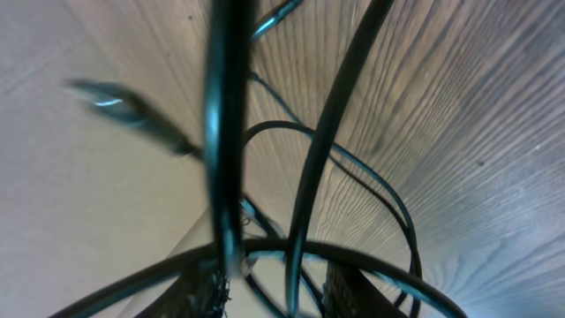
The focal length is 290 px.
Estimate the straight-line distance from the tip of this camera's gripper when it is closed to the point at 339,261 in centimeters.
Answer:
2.2

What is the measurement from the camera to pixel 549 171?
0.166 meters

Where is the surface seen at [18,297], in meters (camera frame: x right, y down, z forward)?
(-0.460, 0.245, 0.500)

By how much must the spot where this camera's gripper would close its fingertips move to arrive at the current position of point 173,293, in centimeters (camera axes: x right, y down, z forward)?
(-2.3, -0.5, -3.2)

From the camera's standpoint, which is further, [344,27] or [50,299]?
[50,299]

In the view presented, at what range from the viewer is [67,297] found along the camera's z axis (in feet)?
1.970

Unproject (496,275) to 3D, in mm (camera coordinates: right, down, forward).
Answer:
(224, 122, 293)

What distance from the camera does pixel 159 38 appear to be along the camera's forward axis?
295 millimetres

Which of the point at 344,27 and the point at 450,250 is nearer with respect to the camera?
the point at 344,27

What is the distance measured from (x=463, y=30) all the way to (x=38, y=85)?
47.4cm

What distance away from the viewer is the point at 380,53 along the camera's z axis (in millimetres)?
167

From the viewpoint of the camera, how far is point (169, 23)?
26.2 cm

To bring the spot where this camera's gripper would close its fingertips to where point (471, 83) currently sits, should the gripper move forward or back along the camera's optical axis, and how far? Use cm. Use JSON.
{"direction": "forward", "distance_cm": 5.6}

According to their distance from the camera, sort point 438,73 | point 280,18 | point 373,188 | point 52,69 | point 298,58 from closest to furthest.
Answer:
point 438,73 → point 280,18 → point 298,58 → point 373,188 → point 52,69

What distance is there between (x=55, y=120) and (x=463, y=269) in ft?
1.891

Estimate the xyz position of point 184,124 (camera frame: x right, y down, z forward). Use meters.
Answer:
(-0.155, -0.055, 0.468)

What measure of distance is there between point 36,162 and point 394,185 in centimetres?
49.3

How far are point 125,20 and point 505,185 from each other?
0.375 m

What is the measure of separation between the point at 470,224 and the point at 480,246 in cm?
3.7

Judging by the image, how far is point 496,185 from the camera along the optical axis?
7.75 inches

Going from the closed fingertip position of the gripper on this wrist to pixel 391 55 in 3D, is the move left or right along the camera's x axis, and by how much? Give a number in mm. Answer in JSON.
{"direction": "right", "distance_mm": 64}

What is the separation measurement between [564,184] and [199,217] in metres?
0.925

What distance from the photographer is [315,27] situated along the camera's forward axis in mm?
178

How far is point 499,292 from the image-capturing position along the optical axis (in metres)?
0.322

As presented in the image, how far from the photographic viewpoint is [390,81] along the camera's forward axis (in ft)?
0.584

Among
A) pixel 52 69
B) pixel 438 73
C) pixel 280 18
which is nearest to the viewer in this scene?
pixel 438 73

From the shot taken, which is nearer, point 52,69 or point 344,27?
point 344,27
